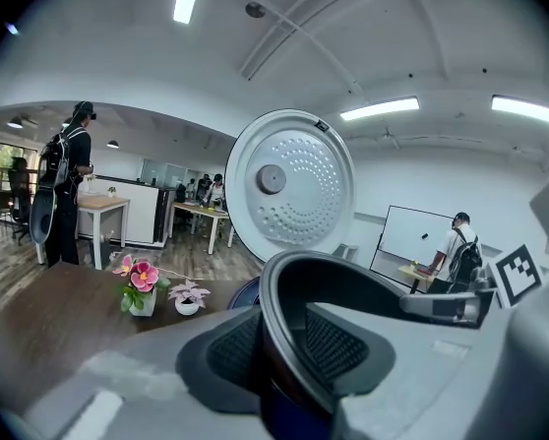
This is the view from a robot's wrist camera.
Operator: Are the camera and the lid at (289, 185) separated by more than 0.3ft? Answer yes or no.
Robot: Yes
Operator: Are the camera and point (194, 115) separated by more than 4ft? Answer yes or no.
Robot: Yes
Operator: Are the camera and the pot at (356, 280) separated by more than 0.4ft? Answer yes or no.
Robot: Yes
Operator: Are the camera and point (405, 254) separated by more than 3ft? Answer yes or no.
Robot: Yes
